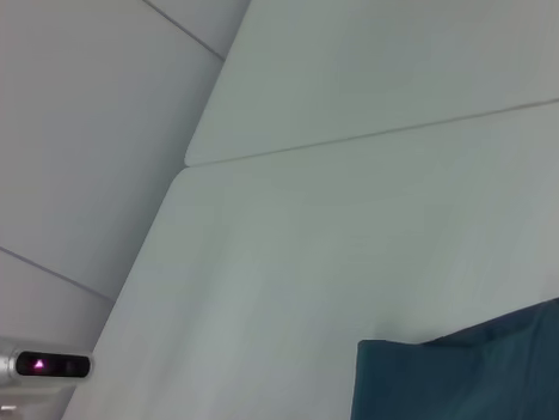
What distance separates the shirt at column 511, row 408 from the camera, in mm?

433

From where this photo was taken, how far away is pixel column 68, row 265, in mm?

995

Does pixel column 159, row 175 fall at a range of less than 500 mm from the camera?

no

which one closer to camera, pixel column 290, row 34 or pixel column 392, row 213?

pixel column 392, row 213

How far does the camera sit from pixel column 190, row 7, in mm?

1090

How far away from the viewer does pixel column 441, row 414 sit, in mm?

467

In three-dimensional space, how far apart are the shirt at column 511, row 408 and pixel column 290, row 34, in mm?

631

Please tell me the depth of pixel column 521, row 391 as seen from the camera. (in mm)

433

